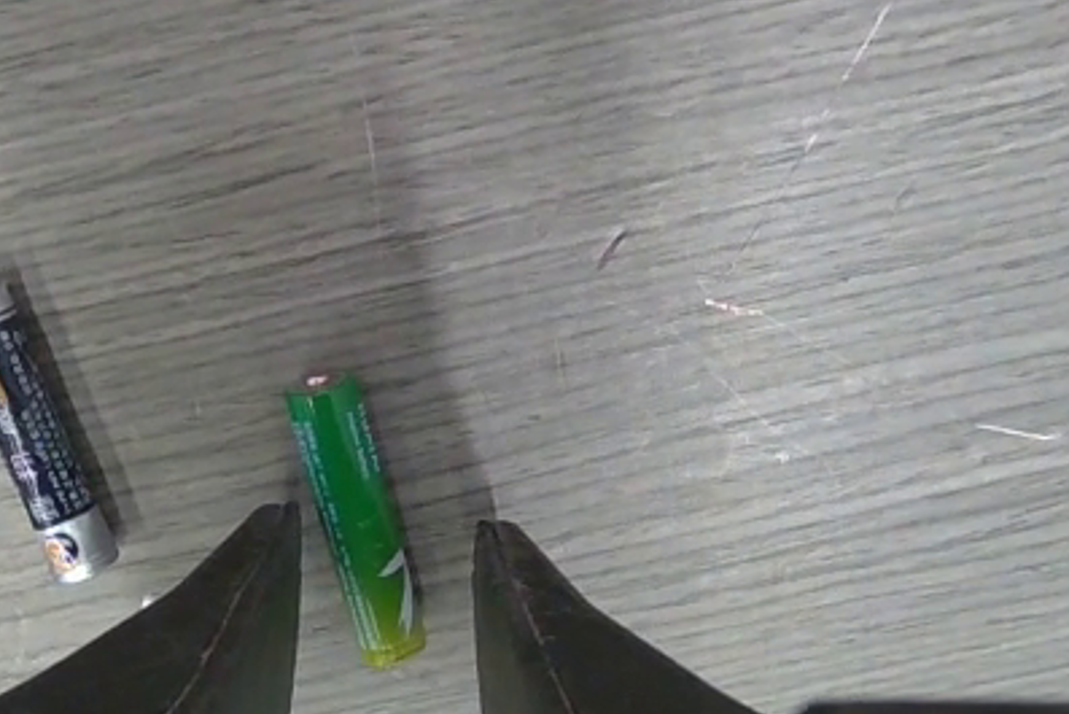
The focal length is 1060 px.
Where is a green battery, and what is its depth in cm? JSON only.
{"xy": [348, 472], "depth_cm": 14.5}
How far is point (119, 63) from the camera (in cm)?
13.6
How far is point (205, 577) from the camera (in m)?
0.114
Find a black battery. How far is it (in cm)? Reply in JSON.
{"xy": [28, 432], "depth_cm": 14.1}
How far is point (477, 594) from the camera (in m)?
0.134
